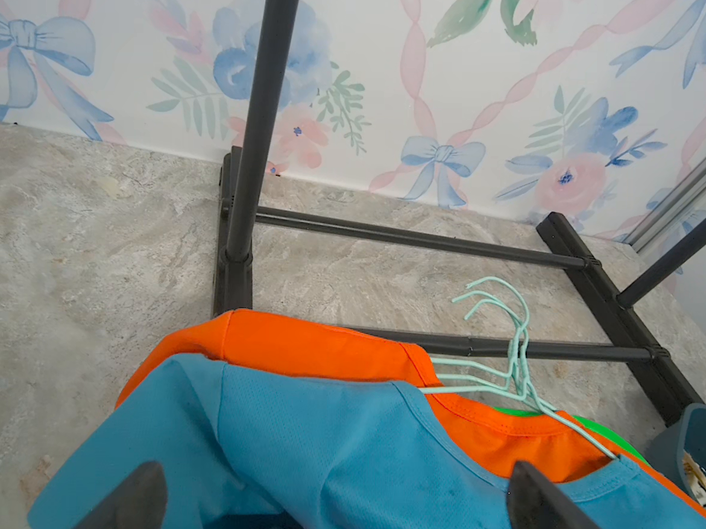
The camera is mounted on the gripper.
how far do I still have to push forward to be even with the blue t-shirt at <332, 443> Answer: 8.6 centimetres.
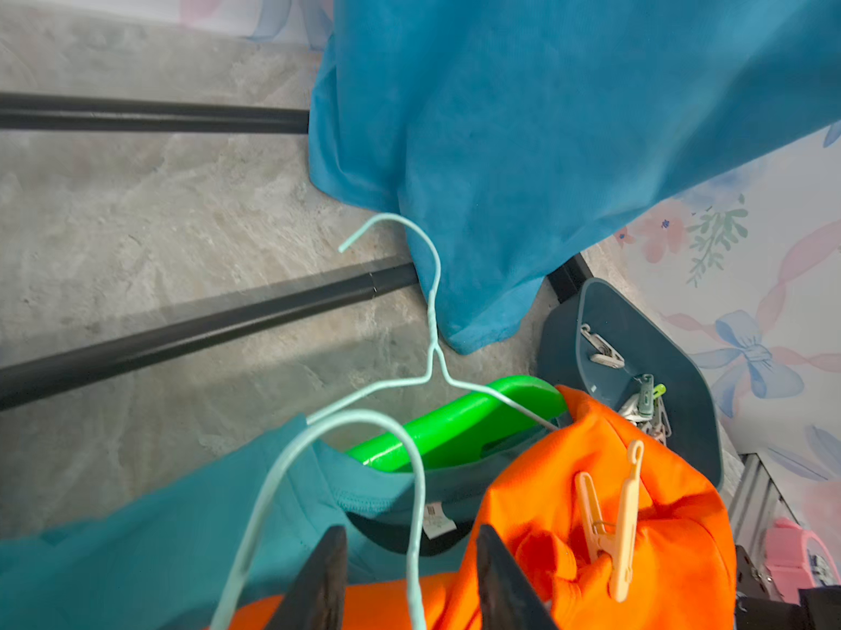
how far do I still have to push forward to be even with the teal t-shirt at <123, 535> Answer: 1.5 centimetres.
